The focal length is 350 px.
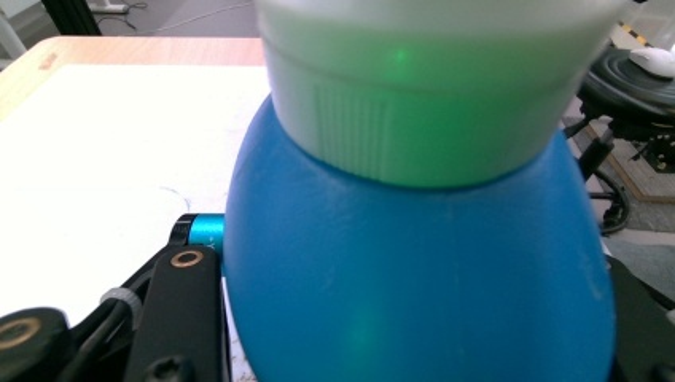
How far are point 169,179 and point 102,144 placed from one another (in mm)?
86

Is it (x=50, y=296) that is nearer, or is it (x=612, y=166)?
(x=50, y=296)

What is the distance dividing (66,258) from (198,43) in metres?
0.349

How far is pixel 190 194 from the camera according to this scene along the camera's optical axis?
0.876 ft

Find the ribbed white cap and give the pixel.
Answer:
(421,96)

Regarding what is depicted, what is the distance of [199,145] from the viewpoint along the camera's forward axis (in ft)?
1.005

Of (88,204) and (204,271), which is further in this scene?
(88,204)

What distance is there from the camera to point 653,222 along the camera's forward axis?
1093 mm

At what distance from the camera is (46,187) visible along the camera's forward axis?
270 mm

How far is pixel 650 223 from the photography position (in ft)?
3.574

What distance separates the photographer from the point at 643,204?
3.740 ft

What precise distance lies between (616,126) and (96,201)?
95.0 centimetres

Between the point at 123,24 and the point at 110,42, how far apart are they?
78.20 inches

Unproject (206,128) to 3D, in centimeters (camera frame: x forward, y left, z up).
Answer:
(32.4, 12.4, 5.9)

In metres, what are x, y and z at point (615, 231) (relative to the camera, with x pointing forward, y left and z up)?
(0.997, -0.807, -0.117)

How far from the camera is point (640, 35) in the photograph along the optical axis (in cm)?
207.8

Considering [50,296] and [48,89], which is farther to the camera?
[48,89]

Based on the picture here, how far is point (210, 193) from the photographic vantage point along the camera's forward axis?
26.9 cm
